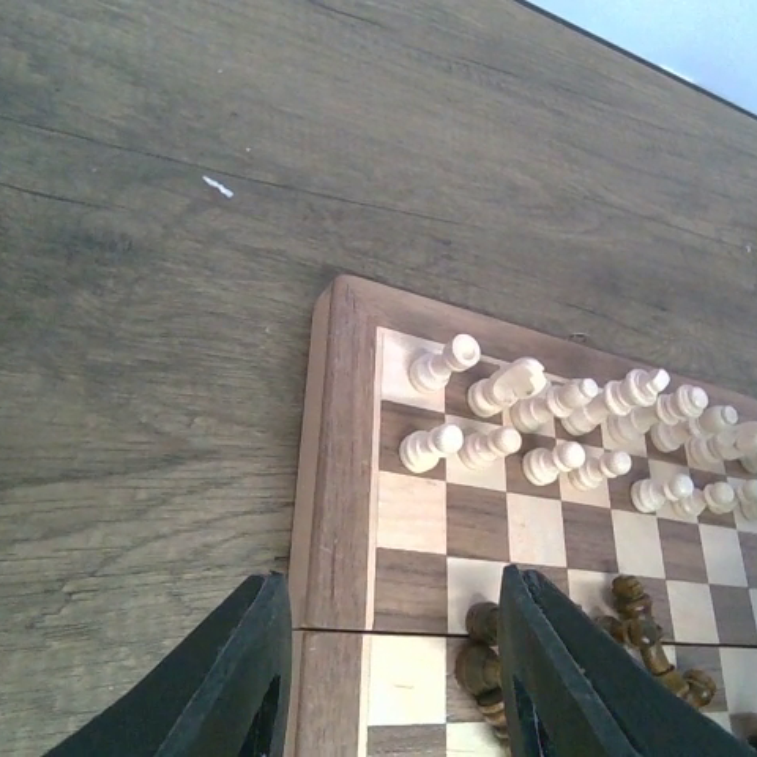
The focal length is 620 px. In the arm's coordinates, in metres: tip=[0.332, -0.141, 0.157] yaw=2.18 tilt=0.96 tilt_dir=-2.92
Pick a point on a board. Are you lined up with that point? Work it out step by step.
Board: pixel (398, 548)
Where the gripper would land if lowered straight down: (198, 638)
Offset right in the image ≈ 0.065 m
Offset up in the image ≈ 0.032 m
Image right, in the arm's axes = (cos(yaw), sin(yaw)) = (cos(2.18), sin(2.18)) = (-0.572, 0.820)
Image up, in the arm's axes = (-sin(yaw), cos(yaw)) = (-0.820, -0.572)
Move = offset right * image right + offset up * image up = 0.065 * (-0.572, 0.820) + 0.032 * (-0.820, -0.572) = (-0.063, 0.035) m
Target = tip + move = (0.332, -0.141) + (-0.063, 0.035) = (0.269, -0.106) m
Length of the move = sqrt((-0.063)^2 + 0.035^2) = 0.072 m
Lined up (within 0.02 m)? 0.072 >= 0.02, so no
